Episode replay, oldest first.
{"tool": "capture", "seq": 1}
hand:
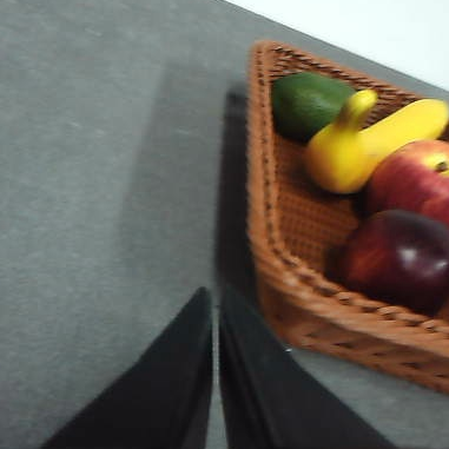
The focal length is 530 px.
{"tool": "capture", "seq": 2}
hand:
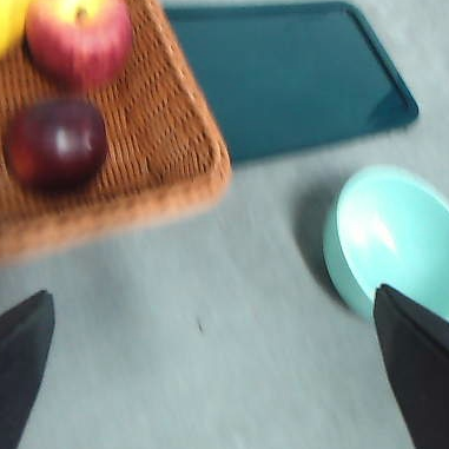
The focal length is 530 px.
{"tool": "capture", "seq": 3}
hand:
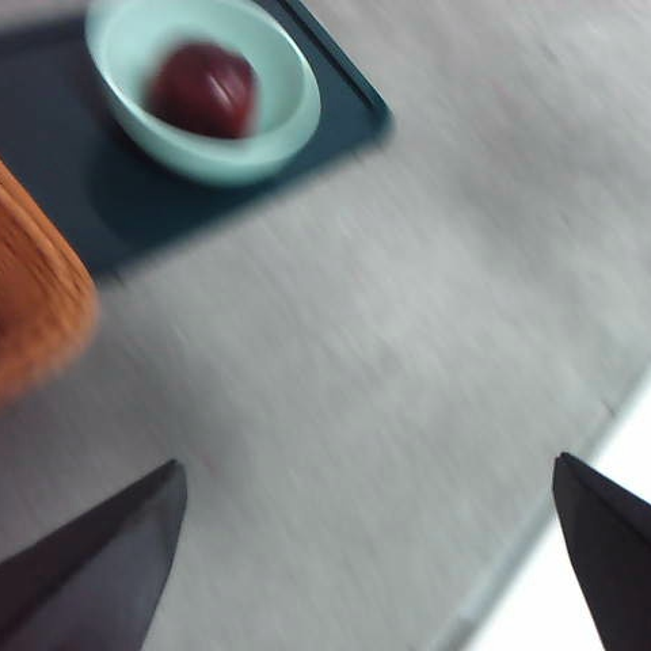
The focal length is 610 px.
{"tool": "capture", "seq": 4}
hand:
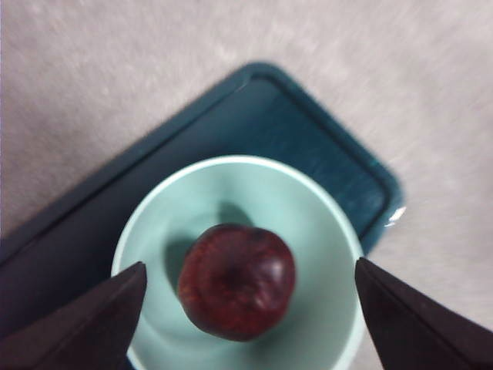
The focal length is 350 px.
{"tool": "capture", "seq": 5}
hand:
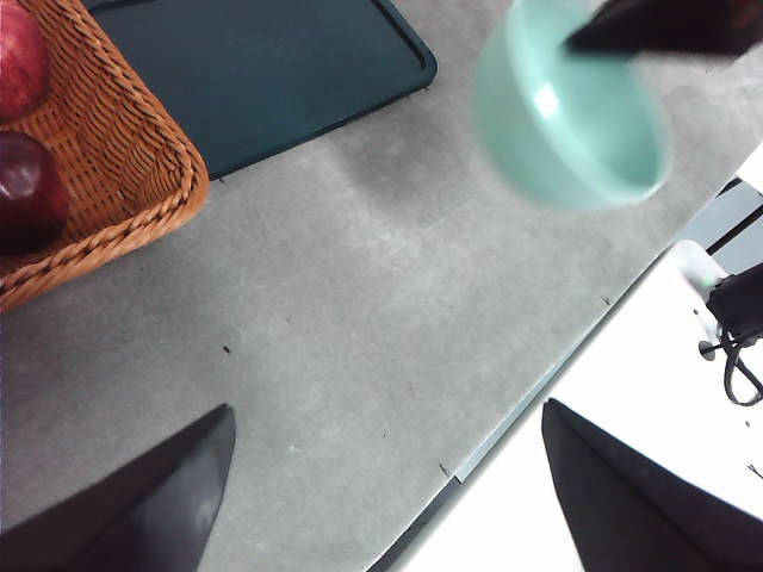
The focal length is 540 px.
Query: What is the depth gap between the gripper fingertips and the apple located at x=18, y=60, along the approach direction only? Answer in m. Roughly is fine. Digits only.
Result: 0.20
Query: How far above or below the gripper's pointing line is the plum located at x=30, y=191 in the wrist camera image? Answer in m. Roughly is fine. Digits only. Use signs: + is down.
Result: -0.02
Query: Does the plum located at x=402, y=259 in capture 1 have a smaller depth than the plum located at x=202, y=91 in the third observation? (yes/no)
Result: yes
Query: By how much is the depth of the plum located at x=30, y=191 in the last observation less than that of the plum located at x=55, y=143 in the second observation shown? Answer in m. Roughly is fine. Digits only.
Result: 0.05
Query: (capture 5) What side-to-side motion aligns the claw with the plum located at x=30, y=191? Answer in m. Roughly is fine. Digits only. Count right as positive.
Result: -0.18
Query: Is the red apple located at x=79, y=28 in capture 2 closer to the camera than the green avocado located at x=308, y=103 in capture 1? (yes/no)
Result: yes
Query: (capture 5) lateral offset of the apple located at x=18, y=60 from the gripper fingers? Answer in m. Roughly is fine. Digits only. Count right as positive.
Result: -0.20
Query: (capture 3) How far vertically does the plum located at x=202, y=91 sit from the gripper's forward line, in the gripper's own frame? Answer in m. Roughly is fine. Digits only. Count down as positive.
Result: -0.07
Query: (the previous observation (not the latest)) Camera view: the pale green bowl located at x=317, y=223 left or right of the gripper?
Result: right
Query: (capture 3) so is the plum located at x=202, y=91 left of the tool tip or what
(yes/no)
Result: yes
